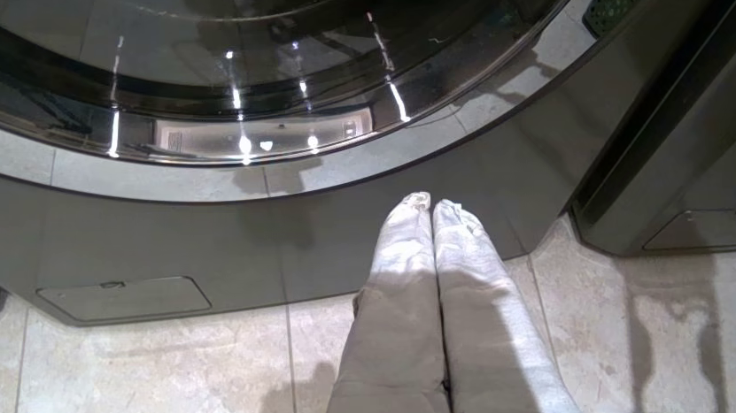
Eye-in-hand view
Prompt: From where this photo was taken, how far away is the point at <182, 88>? I need it in cm. A rough figure will do. Format: JSON
Response: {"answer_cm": 40}

Prompt: How much distance separates the camera from the point at <151, 347>? I need it in cm. A rough figure will do. Format: JSON
Response: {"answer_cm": 73}

Prompt: How far away from the viewer does the point at <585, 18> sit? I need it in cm. A rough figure will do. Format: JSON
Response: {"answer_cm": 38}

Prompt: Which one is deeper in the image, the point at <723, 244> or the point at <567, 124>? Format: JSON
Response: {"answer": "point at <723, 244>"}

Prompt: Compute the depth of the point at <600, 400> in camera coordinates. I need it in cm. A rough figure will do. Format: JSON
Response: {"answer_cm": 70}

Prompt: Give me the depth of the point at <573, 289>. I need it in cm. A rough figure will do. Format: JSON
Response: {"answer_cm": 78}

Prompt: How far would I have to move to get from the point at <182, 88> to the point at <151, 347> in a straight line? I need it in cm. A rough figure will do. Format: JSON
Response: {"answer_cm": 45}

